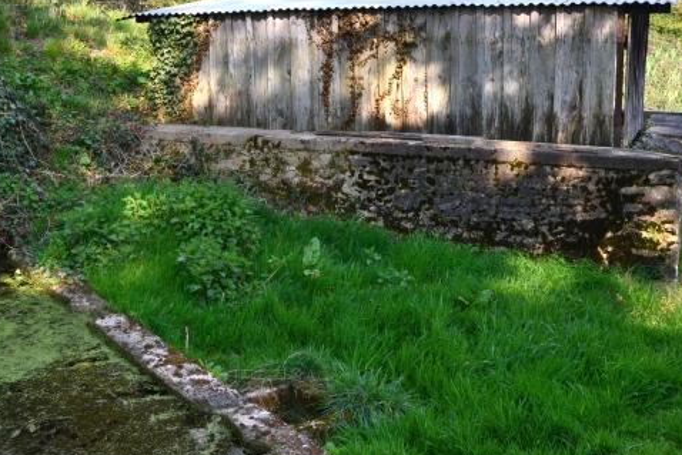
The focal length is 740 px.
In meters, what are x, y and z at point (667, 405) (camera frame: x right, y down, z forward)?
(2.01, 1.10, 4.50)

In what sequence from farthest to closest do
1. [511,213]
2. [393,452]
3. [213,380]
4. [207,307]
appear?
[511,213] > [207,307] > [213,380] > [393,452]

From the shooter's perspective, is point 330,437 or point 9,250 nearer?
point 330,437

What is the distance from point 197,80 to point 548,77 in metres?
4.72

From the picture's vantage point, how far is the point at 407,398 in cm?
442

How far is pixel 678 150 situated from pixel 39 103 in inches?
302

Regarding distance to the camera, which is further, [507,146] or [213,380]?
[507,146]

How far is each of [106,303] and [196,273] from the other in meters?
0.70

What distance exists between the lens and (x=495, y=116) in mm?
8221

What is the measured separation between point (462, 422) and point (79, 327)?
113 inches

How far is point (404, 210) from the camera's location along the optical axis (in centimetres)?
772

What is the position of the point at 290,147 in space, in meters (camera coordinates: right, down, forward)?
(-0.56, -0.89, 8.23)

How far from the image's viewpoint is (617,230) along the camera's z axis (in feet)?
22.4

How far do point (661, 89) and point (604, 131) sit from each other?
12.4 m

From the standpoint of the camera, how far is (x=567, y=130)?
7.86 meters

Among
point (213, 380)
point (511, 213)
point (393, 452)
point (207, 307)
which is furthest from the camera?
point (511, 213)

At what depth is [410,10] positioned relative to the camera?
841cm

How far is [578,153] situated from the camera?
6871 millimetres

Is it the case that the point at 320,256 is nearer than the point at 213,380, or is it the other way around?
the point at 213,380

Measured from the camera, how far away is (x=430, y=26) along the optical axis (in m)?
8.36

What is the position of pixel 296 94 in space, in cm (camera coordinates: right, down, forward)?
(-56, -167, 932)

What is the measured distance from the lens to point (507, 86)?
811cm

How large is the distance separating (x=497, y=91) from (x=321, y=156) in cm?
210
